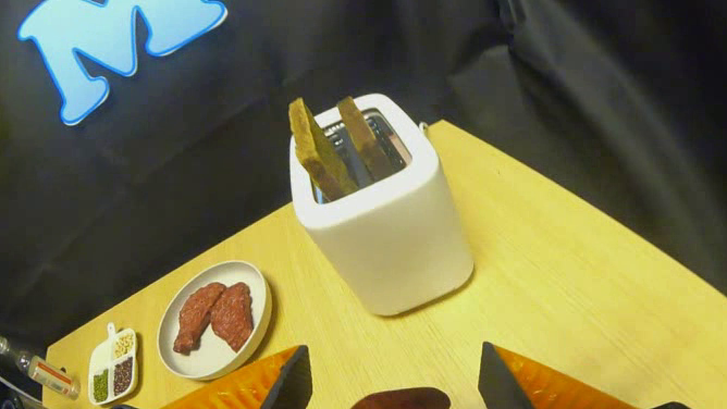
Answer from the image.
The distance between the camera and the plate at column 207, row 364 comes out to 36 centimetres.
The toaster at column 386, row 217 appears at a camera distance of 25 centimetres.
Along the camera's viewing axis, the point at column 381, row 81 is 68 centimetres out.
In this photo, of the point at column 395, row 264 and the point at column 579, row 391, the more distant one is the point at column 395, row 264.
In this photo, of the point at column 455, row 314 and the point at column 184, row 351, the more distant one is the point at column 184, row 351.
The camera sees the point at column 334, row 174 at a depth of 26 centimetres.
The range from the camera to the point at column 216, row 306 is 43 centimetres.
